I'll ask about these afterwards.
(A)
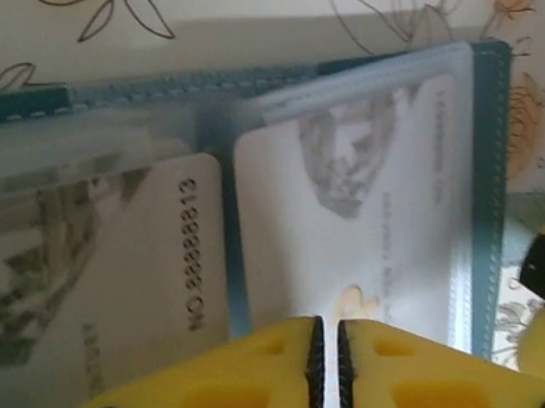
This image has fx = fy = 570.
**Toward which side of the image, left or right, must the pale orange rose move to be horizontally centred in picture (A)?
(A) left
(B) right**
A

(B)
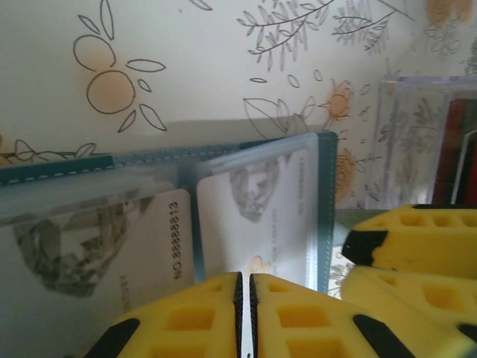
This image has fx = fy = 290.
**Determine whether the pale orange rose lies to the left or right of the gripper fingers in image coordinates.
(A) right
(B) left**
A

